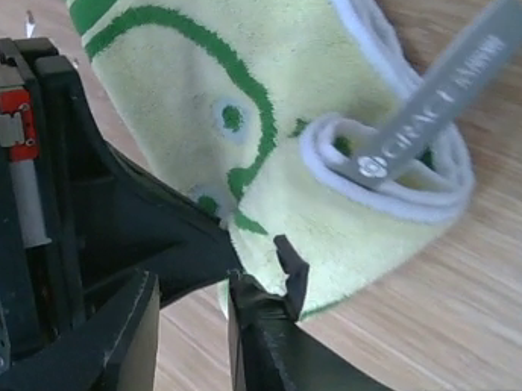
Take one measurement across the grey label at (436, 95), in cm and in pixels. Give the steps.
Actual span ≈ 1.2 cm
Edge pixels: (424, 83), (457, 116)
Apparent span = √((457 - 424)² + (116 - 83)²) = 47 px
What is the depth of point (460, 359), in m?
0.214
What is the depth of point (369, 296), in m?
0.234
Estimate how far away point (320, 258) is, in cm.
21.2
